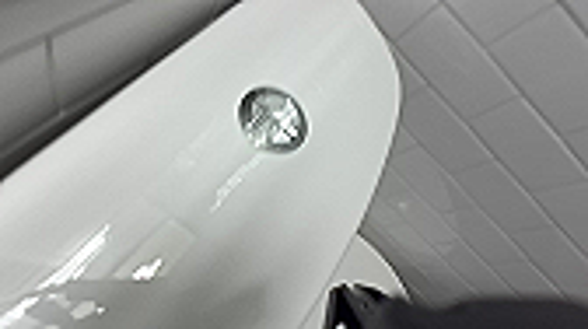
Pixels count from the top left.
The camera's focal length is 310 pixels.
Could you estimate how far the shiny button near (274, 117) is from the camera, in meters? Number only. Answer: 0.243
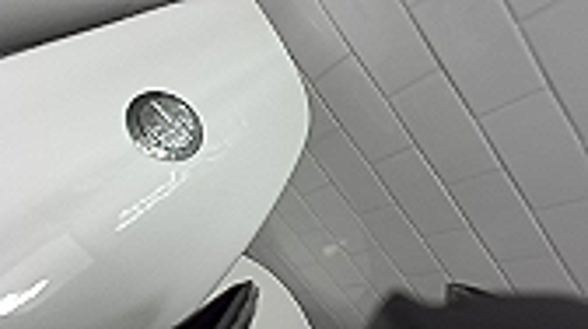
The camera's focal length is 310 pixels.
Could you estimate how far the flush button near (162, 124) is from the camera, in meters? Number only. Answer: 0.234
